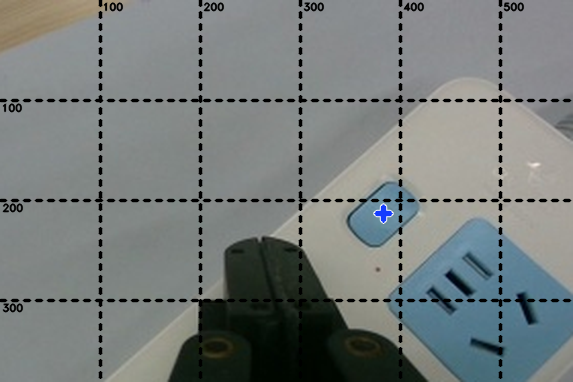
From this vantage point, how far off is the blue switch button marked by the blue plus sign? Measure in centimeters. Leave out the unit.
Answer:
11.5
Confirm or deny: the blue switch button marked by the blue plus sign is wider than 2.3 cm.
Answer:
no
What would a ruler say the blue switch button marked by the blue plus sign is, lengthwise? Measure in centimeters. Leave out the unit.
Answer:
1.8
